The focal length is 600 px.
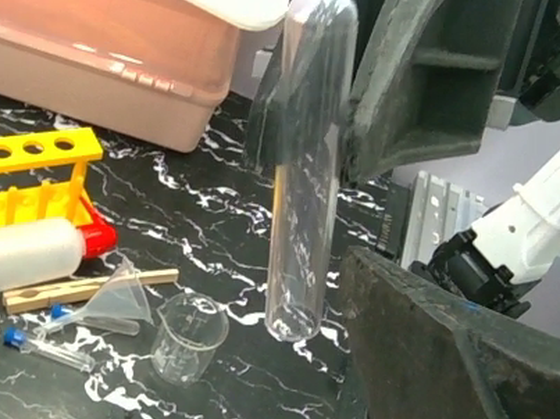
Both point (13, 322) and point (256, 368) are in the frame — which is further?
point (256, 368)

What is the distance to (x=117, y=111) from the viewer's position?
71.1 centimetres

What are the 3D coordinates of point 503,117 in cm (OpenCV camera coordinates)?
(6.3, -2.7, 18.6)

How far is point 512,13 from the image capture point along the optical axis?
16.6 centimetres

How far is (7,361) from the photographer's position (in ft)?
1.62

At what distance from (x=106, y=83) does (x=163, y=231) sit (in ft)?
0.61

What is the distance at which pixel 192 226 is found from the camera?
68.8 centimetres

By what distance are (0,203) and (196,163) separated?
268 mm

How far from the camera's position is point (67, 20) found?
2.060ft

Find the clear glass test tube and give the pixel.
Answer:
[309, 163]

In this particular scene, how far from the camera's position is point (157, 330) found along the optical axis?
22.65 inches

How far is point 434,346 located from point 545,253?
1.699 ft

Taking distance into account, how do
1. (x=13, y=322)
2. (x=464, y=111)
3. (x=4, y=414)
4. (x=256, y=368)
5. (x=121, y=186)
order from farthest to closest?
(x=121, y=186) → (x=256, y=368) → (x=13, y=322) → (x=4, y=414) → (x=464, y=111)

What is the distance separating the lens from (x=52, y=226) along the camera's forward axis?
1.784 feet

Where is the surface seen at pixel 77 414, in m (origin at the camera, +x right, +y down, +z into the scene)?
(-0.170, 0.172, 0.489)

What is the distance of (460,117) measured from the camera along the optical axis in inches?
6.84

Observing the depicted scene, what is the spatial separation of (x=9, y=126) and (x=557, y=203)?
583 millimetres

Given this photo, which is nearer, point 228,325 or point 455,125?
point 455,125
